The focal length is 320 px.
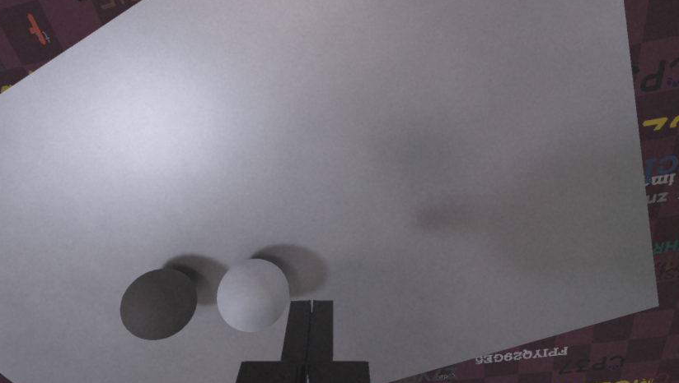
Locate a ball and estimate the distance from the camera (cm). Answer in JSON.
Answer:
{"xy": [253, 295], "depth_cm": 16.5}

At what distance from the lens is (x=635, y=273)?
19.6 cm

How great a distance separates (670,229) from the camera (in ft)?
0.60

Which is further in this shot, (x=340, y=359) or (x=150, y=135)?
(x=340, y=359)

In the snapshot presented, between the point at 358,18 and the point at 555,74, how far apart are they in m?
0.10

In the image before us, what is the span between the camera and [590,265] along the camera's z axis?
7.65 inches

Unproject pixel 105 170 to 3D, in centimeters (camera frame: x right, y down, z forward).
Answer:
(-12.9, -1.2, 17.6)

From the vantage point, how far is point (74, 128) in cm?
16.7

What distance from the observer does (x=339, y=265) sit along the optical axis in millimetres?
199

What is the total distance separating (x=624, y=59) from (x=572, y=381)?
0.22 metres

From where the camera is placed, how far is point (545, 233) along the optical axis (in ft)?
0.61

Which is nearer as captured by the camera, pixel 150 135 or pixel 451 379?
pixel 150 135

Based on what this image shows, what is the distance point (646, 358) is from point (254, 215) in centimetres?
28.3

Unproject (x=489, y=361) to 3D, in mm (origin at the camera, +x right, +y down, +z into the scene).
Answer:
(106, 121, 230)

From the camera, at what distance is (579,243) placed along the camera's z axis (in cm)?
18.8

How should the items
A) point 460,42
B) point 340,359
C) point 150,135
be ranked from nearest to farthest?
point 460,42 → point 150,135 → point 340,359

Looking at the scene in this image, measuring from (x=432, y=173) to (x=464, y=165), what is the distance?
17 mm

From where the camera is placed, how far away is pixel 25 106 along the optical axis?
16.2 cm
